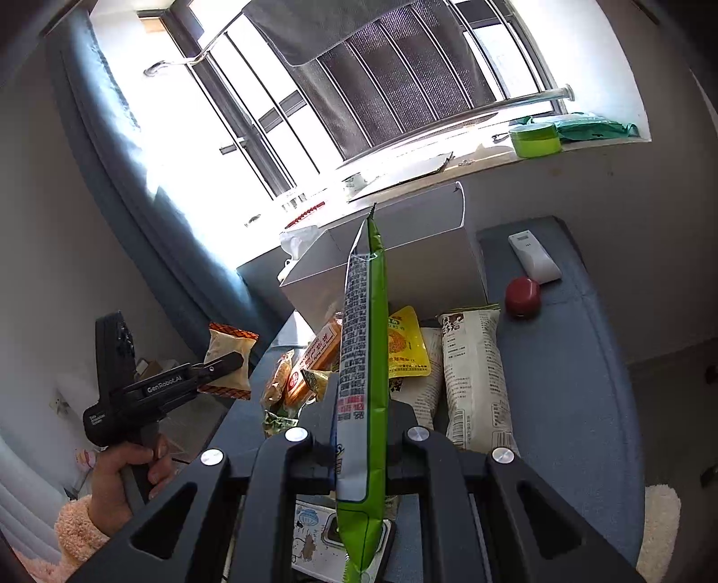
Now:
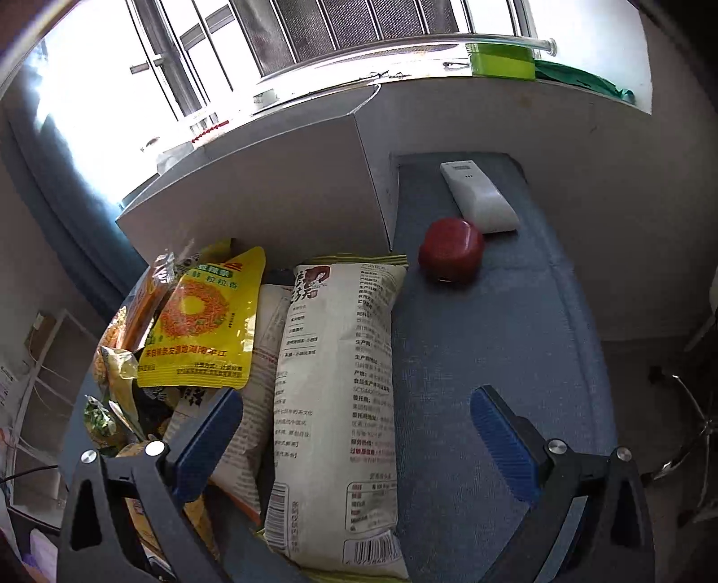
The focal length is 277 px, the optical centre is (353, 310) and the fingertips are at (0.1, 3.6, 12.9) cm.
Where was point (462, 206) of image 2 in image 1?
[525, 267]
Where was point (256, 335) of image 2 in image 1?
[427, 352]
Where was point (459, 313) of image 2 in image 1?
[531, 332]
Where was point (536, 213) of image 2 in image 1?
[573, 262]
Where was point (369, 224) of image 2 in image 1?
[473, 288]
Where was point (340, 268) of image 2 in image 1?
[468, 313]
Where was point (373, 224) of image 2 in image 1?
[476, 288]
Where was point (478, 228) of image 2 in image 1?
[536, 281]
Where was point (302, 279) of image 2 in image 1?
[448, 321]
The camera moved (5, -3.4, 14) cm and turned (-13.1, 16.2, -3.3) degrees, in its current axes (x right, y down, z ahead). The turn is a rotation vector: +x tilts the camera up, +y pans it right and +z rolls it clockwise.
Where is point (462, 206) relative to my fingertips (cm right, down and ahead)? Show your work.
Match in image 1: (525, 267)
Lens distortion: too large to triangulate
Depth ≈ 22.8 cm
Right of the camera ≈ 10.0 cm
Down from the camera ≈ -9.5 cm
From the fingertips = (right, down, depth) - fingertips = (10.0, -9.5, 22.8) - (0.1, 3.6, 12.9) = (9.9, -13.1, 9.9) cm
Between the fingers? no
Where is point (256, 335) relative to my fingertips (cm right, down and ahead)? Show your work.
Match in image 1: (427, 352)
Lens distortion: too large to triangulate
Depth ≈ 15.4 cm
Right of the camera ≈ -5.7 cm
Down from the camera ≈ 1.5 cm
From the fingertips = (right, down, depth) - fingertips = (-5.7, 1.5, 15.4) - (0.1, 3.6, 12.9) = (-5.8, -2.1, 2.5) cm
Between the fingers? no
